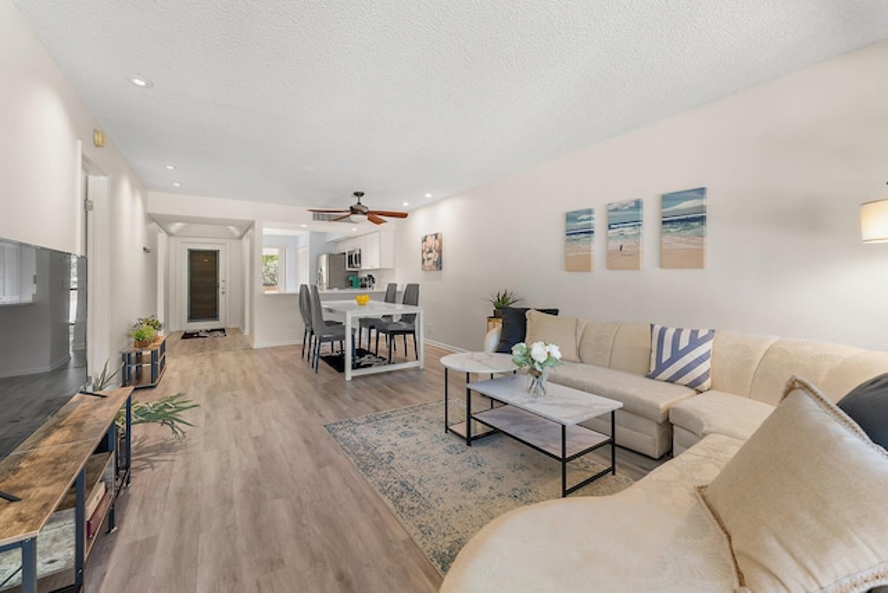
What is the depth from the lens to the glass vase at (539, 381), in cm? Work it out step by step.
Edges: (537, 370), (537, 396)
Actual size across the view ≈ 16.3 cm
Size in the image = 396 - 370 = 26 px
Focal length ≈ 370 px
Distance from the camera = focal length * actual size / size in the image = 370 * 16.3 / 26 = 232.0 cm
